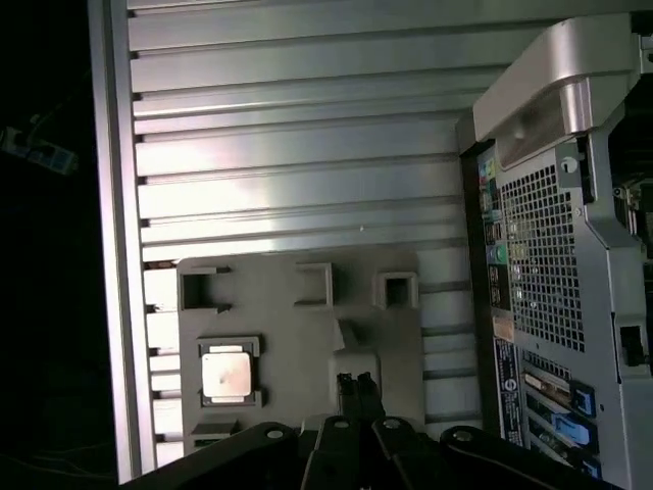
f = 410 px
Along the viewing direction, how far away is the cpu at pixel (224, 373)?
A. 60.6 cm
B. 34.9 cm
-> B
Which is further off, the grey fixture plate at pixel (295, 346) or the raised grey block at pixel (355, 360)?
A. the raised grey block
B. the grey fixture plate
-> B
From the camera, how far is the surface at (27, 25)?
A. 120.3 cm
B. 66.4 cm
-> A
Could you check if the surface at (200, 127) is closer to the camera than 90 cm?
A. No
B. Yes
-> B
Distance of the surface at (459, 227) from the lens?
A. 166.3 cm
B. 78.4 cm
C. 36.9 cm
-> C
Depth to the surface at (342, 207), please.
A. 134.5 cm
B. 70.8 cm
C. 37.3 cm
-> C
